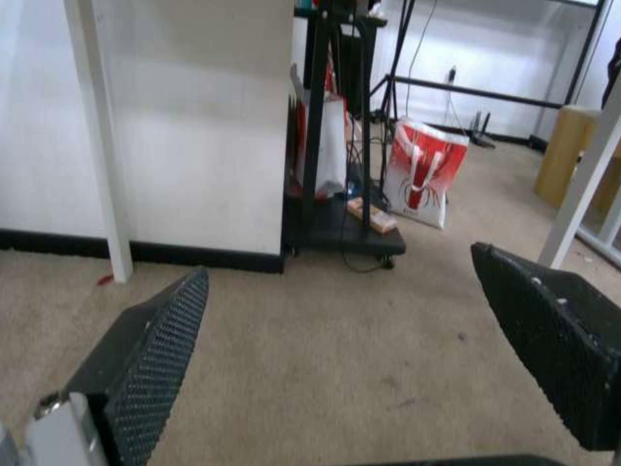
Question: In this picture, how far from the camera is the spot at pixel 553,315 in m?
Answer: 0.076

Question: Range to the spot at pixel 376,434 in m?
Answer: 0.616

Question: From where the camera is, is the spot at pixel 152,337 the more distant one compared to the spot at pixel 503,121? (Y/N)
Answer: N.

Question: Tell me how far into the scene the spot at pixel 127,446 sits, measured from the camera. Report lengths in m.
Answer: 0.071

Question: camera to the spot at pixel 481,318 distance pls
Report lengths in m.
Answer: 0.936

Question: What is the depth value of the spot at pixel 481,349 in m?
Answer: 0.838

